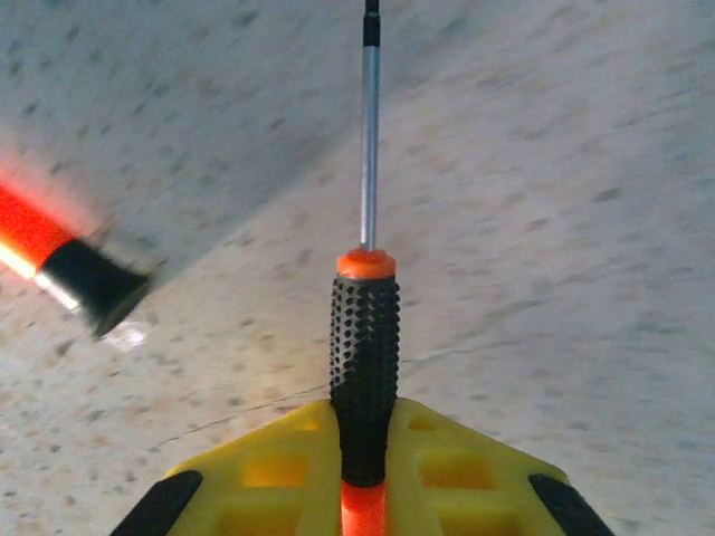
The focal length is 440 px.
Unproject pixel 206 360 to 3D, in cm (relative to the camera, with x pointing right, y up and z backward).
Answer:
(-3.5, -2.2, -10.1)

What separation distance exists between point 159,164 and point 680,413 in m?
0.149

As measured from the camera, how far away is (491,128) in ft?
0.323

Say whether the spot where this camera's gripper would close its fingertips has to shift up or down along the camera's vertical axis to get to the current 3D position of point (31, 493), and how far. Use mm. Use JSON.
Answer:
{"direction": "down", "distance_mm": 20}

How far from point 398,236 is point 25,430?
98 mm

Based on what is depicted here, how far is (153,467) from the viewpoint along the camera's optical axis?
0.344 ft

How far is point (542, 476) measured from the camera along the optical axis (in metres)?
0.062

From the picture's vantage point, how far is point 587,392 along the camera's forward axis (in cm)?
11.5

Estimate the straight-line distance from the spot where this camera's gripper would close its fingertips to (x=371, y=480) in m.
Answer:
0.012

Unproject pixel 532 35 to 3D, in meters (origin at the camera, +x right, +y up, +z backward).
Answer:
(0.039, 0.051, -0.095)

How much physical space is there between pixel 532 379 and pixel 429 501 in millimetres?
66

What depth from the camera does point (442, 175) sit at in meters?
0.099

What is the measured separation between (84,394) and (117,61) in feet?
0.242

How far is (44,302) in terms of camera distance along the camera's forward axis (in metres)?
0.095

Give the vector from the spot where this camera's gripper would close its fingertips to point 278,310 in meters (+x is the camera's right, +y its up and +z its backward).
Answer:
(-0.020, 0.024, -0.008)

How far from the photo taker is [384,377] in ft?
0.263

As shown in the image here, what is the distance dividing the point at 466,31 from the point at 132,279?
8.8 centimetres

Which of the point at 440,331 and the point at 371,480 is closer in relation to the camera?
the point at 371,480

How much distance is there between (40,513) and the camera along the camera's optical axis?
10.4 centimetres

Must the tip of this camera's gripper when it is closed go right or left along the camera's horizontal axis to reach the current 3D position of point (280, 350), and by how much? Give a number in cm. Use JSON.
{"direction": "left", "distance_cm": 1.9}

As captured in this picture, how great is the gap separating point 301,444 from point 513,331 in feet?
0.205

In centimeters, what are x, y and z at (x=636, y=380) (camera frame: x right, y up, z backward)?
(7.5, -3.0, -11.6)

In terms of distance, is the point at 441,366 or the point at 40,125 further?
the point at 441,366

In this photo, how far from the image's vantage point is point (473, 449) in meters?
0.070

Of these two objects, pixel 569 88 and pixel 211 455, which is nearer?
pixel 211 455
